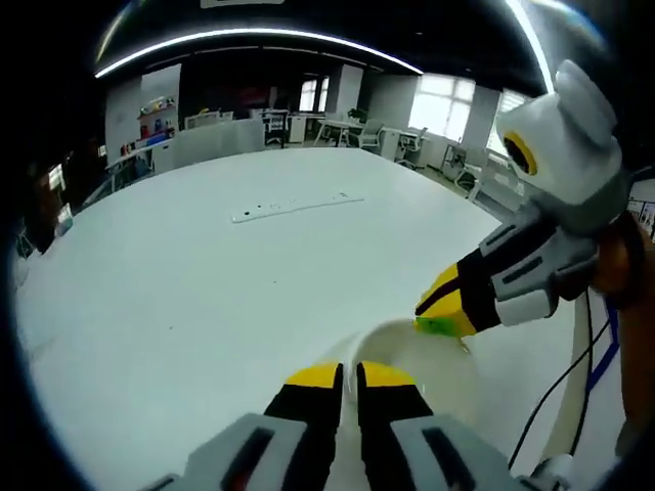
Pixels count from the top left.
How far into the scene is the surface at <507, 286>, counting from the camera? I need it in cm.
9 cm
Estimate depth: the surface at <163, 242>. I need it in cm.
28 cm
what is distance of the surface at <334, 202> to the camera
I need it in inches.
18 in
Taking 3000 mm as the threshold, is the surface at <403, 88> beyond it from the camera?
yes
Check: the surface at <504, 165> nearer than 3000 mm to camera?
yes
